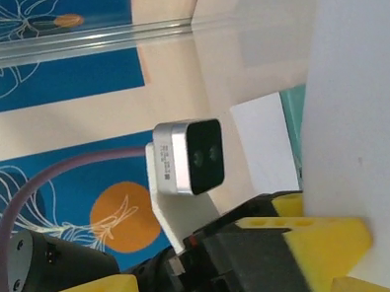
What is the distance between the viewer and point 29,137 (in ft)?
2.973

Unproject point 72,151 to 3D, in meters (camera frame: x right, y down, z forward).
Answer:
(-0.279, 0.013, 0.917)

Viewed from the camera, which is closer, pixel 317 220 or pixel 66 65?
pixel 317 220

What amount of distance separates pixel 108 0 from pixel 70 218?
479 millimetres

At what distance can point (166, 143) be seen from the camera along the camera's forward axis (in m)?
0.222

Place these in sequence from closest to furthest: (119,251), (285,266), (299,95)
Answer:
(285,266) → (299,95) → (119,251)

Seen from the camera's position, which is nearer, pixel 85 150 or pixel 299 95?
pixel 299 95

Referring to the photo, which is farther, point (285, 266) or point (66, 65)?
point (66, 65)

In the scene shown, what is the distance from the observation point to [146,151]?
0.233 m

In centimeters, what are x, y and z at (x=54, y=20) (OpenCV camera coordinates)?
(-28.8, -26.0, 83.2)

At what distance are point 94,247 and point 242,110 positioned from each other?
1.630ft

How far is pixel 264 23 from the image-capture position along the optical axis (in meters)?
0.473

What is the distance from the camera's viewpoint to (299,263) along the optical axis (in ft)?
0.552

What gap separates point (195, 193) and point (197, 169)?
0.045 ft

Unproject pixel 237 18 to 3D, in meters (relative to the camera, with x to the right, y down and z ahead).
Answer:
(0.063, -0.188, 0.572)

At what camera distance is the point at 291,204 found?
9.16 inches

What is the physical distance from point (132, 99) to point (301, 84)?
2.009 ft

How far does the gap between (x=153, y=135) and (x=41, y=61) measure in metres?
0.794

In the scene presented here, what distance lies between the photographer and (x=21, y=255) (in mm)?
225

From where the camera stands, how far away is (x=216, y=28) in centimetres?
70.0

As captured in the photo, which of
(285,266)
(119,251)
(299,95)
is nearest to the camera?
(285,266)

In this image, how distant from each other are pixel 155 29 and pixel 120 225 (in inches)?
18.60

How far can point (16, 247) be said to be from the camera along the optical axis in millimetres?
233
